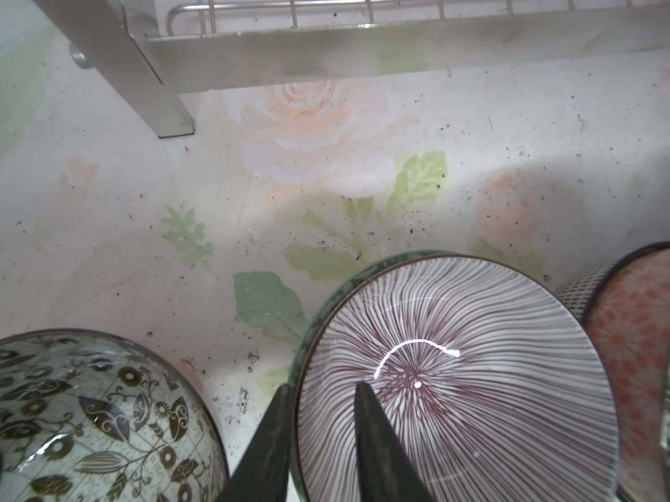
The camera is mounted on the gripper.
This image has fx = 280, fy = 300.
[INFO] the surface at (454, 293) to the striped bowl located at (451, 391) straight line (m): 0.045
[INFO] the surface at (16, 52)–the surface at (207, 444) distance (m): 0.227
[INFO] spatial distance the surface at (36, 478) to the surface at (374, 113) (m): 0.246
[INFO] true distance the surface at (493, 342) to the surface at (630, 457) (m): 0.051
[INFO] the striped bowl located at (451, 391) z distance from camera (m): 0.134
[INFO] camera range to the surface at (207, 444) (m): 0.132
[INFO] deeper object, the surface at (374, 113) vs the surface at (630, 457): surface at (374, 113)
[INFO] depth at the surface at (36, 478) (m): 0.125
